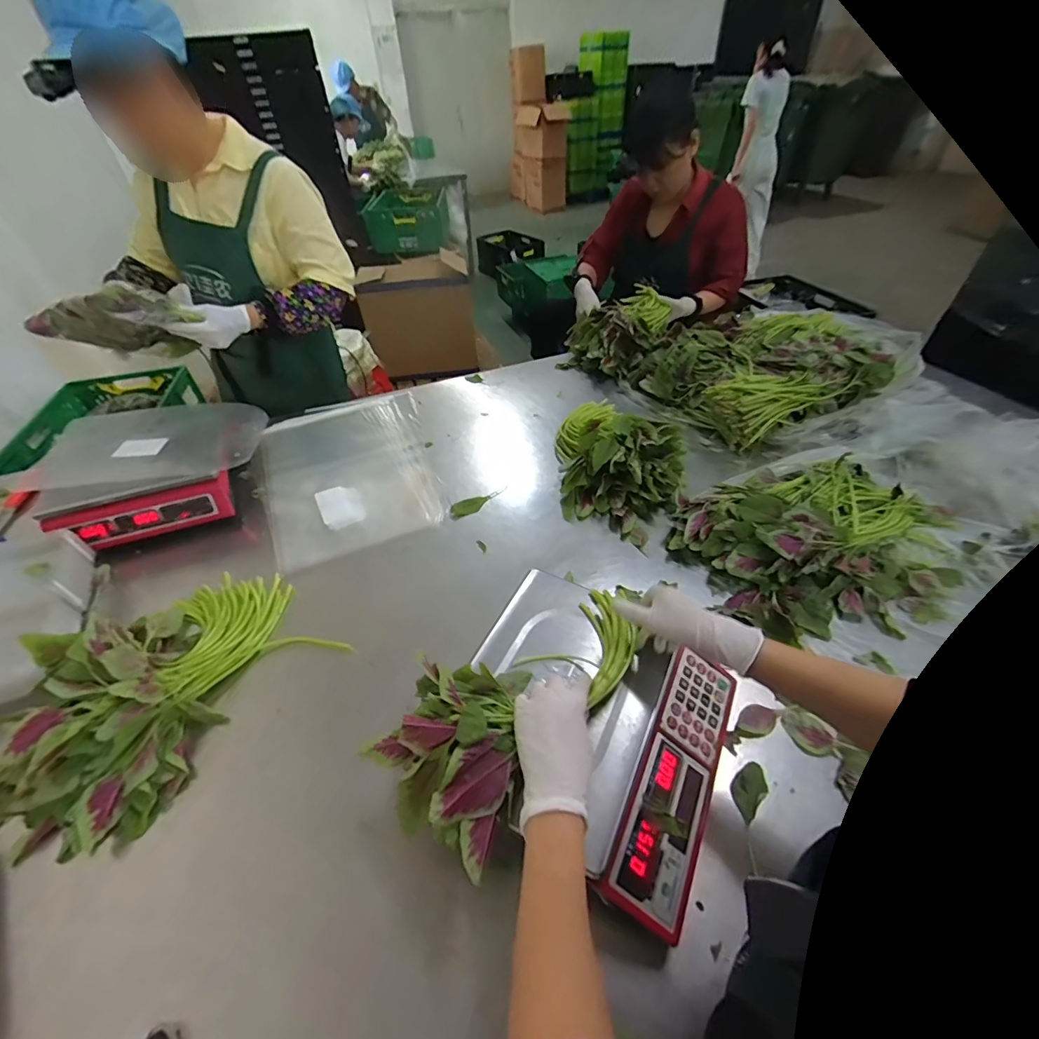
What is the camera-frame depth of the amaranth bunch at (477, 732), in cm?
52.7
